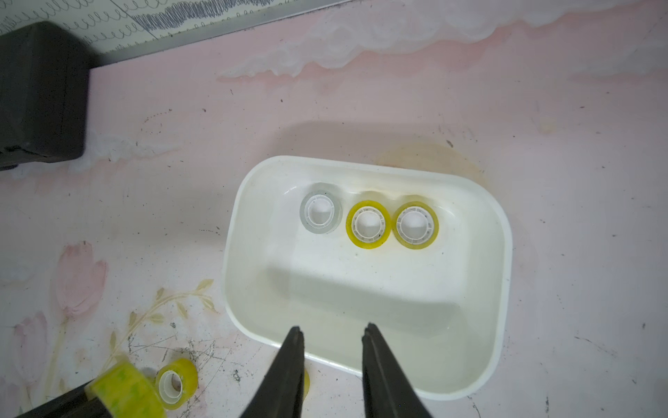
How far apart sideways are the gripper tips and the end yellow roll at (x=434, y=224), and in what direction (mm)? Right by 106 mm.
Is the gripper lined up with the greyish roll at (x=304, y=217) to within 40 mm? Reply YES or NO. NO.
Report the distance the greyish roll at (x=304, y=217) lies ahead of the fingertips along the gripper's heading. Measure in mm. 184 mm.
